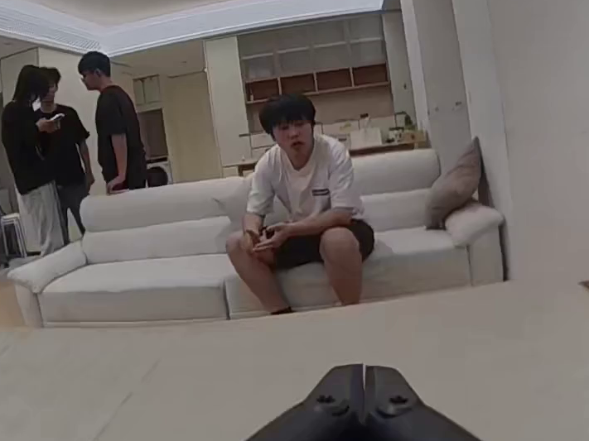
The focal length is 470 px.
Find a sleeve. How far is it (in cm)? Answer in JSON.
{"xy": [345, 197], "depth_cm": 195.7}
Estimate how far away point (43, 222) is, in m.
2.65
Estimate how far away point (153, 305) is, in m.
2.18
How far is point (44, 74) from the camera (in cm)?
274.4
